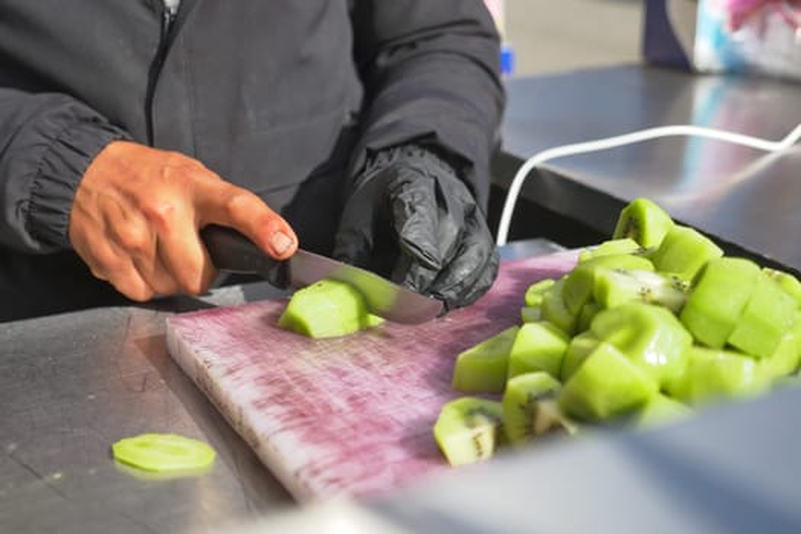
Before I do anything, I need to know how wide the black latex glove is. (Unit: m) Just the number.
0.09
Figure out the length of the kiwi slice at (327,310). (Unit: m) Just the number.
0.07
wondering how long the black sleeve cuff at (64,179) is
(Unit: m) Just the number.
0.10
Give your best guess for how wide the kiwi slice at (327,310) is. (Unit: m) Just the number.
0.04
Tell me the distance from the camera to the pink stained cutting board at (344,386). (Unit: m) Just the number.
1.12
